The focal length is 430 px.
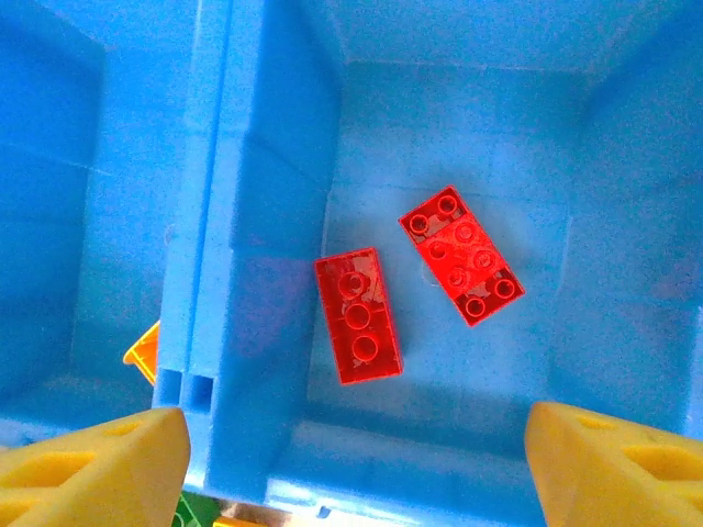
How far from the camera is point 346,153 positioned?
0.774 ft

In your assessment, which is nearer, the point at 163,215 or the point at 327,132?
the point at 327,132

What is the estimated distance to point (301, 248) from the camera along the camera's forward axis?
0.20 metres

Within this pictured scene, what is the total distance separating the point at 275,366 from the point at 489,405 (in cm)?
11.7

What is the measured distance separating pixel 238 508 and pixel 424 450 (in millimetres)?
117

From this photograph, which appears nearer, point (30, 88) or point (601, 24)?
point (601, 24)

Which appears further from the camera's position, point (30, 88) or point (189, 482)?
point (30, 88)

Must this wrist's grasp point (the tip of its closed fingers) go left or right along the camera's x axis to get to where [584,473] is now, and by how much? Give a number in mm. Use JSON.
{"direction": "right", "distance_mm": 38}

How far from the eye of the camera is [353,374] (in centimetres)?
21.6

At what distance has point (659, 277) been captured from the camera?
0.14 meters

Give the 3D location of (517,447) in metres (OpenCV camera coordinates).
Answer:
(0.086, 0.096, 0.222)

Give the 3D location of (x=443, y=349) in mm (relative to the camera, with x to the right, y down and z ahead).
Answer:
(48, 46, 228)

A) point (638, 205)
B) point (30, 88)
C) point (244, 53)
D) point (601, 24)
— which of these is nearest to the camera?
point (244, 53)

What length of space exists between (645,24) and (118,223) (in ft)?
0.93

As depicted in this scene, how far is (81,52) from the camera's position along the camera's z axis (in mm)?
240

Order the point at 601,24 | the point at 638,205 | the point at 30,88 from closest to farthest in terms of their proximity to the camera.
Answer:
the point at 638,205
the point at 601,24
the point at 30,88

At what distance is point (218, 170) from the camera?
0.13m

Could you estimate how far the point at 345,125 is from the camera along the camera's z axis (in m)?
0.24

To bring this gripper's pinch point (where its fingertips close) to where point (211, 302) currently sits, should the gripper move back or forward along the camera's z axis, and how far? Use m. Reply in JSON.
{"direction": "forward", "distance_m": 0.041}

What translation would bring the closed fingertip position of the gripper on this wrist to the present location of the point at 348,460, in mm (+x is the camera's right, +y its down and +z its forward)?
(-3, 59, 113)

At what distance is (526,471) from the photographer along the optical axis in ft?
0.69

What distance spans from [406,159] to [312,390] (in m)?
0.14

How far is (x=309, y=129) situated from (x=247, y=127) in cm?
5.9

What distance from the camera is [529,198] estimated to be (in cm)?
22.1

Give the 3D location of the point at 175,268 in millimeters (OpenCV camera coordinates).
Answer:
(-56, 1, 135)

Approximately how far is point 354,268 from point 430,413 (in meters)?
0.09

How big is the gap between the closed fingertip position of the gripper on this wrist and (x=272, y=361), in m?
0.10
